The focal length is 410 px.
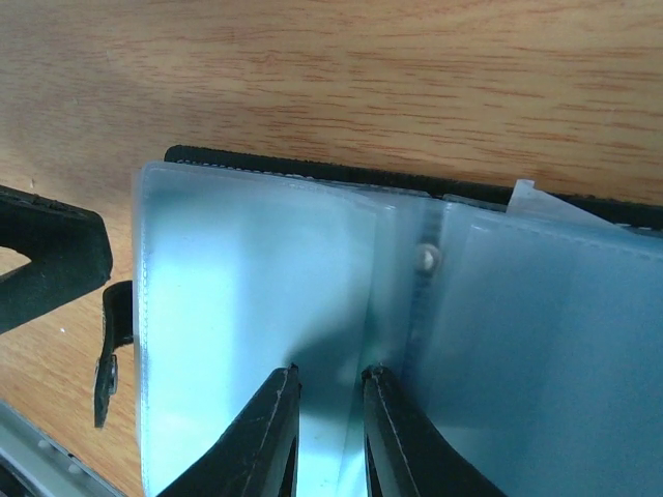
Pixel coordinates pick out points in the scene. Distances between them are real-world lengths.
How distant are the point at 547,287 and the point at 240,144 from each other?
3.04 inches

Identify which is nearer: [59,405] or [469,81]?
[469,81]

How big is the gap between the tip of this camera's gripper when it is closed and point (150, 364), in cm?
4.5

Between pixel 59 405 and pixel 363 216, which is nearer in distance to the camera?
pixel 363 216

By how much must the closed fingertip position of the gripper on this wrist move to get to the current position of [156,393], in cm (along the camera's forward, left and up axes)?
(0.7, 4.4, -0.4)

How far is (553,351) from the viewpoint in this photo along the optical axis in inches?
2.59

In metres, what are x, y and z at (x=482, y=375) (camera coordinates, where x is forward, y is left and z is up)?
(0.073, -0.028, -0.023)

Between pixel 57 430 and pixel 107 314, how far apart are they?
0.122 meters

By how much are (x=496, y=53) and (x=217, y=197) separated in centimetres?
6.0

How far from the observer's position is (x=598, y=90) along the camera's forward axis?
2.61 inches

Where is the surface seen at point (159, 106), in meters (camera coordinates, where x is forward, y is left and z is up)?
(0.116, 0.049, 0.040)

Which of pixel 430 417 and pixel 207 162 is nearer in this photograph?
pixel 430 417

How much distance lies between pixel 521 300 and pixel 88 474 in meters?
0.253

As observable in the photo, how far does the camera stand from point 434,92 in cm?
7.9

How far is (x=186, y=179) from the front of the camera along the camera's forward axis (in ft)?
0.280

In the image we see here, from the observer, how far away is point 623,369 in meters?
0.062

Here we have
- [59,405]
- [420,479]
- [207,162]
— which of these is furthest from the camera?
[59,405]

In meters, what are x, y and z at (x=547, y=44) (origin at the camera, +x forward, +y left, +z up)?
(0.068, -0.037, 0.034)

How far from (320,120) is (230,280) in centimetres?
4.1

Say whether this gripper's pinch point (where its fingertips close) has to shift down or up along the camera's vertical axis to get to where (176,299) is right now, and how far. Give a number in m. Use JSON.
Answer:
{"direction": "up", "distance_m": 0.021}

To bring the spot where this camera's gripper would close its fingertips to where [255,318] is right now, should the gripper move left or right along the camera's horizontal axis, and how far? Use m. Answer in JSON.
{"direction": "left", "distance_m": 0.017}

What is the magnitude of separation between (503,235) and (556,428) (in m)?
0.034

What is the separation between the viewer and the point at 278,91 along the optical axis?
0.096 metres

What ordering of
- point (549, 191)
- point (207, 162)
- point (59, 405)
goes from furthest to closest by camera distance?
point (59, 405)
point (207, 162)
point (549, 191)

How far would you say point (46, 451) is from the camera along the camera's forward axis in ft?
0.763

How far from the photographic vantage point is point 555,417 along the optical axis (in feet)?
0.222

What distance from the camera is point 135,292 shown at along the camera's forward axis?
9.8 centimetres
